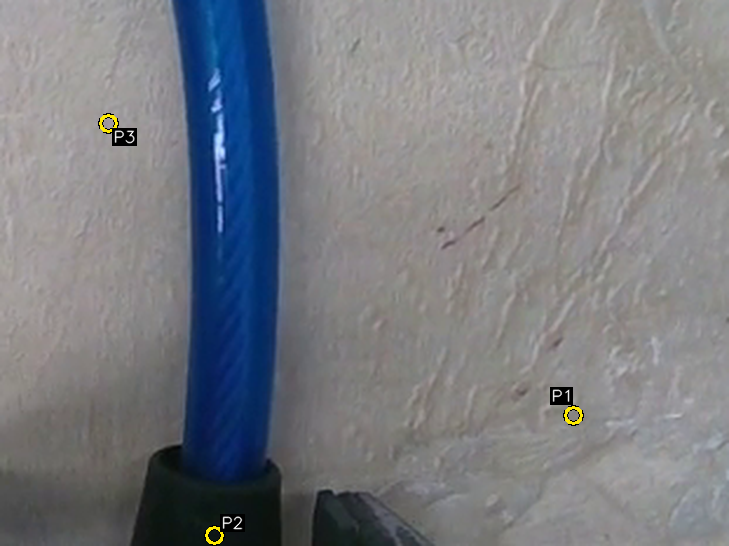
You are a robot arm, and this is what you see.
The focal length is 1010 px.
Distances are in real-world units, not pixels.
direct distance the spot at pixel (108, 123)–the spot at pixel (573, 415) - 3.3 inches
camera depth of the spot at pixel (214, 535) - 5.2 inches
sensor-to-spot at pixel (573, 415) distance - 6.4 inches
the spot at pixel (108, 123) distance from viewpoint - 5.6 inches
